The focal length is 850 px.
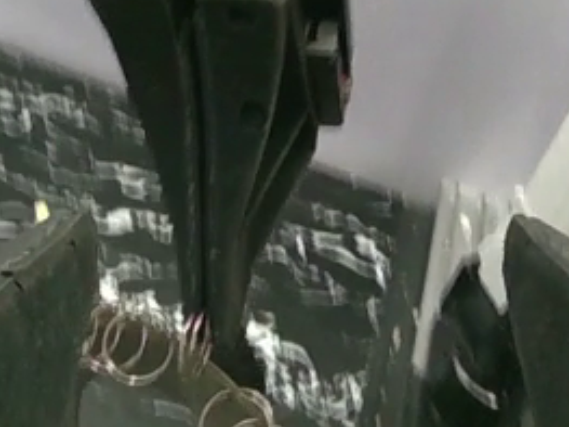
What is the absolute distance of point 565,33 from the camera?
75.1 centimetres

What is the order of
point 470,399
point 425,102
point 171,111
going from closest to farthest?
point 171,111, point 470,399, point 425,102

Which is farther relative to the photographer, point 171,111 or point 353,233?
point 353,233

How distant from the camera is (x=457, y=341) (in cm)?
59.0

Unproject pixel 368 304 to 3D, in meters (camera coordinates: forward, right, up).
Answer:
(0.729, 0.072, -0.076)

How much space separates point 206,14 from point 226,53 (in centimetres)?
1.3

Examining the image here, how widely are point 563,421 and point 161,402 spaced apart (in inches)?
19.97

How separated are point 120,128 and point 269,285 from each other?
8.69 inches

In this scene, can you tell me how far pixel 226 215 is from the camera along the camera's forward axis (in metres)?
0.25

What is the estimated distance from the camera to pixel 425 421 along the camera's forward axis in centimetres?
64.0

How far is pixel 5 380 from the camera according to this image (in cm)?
11.2

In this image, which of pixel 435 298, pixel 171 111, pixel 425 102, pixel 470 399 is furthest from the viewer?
pixel 425 102

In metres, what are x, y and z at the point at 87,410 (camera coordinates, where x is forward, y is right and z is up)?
(0.579, -0.130, -0.129)

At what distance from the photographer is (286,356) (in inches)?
26.08

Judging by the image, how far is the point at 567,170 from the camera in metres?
0.48

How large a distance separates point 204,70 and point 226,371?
9.6 centimetres

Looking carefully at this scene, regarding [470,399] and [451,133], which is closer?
[470,399]

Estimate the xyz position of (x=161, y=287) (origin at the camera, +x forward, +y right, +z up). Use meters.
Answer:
(0.677, -0.096, -0.056)

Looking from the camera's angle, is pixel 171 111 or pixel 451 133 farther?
pixel 451 133

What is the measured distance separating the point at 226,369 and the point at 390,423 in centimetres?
40.3

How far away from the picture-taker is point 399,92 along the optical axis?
2.715 feet

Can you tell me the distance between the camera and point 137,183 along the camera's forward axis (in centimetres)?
75.8

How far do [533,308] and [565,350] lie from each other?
1.8 centimetres
